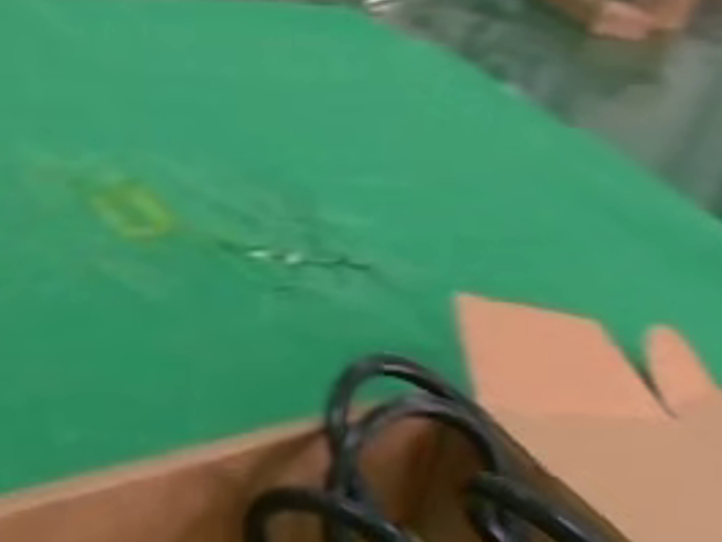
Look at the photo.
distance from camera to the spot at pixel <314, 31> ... 83.0 cm
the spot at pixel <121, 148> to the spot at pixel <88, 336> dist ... 17.4 cm
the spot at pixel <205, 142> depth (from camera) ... 58.7 cm
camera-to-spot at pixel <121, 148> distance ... 54.8 cm
